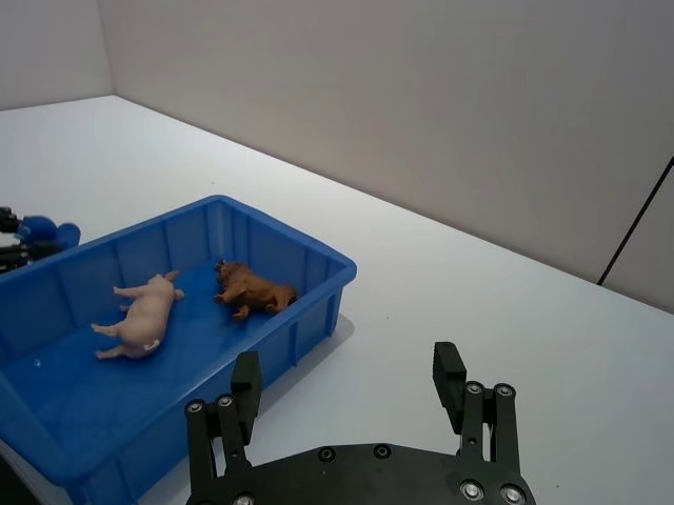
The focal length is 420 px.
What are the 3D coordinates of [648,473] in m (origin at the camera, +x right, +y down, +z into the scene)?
(0.225, 0.159, 0.296)

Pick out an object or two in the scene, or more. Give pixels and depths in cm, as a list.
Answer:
- lion (252, 290): 37.0 cm
- pig (142, 316): 32.8 cm

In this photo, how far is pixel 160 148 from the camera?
0.662 m

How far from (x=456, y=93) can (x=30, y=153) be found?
2.014ft

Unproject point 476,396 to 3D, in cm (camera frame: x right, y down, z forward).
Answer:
(5.0, 5.0, 14.4)

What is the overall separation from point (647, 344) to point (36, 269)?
54.5 cm

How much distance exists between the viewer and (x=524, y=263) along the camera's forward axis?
50.3 centimetres

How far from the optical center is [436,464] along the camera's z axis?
0.352 ft

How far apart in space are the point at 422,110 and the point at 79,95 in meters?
0.692

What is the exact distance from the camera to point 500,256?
1.676ft

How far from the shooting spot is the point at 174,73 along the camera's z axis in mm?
746

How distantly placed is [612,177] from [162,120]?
708 mm

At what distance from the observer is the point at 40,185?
1.780 ft

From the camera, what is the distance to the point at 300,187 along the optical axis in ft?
1.980

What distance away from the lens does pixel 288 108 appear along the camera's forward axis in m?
0.637

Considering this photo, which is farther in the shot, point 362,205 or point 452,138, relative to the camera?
point 362,205

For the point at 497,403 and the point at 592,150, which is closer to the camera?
the point at 497,403

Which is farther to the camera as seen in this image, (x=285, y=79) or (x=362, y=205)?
(x=285, y=79)
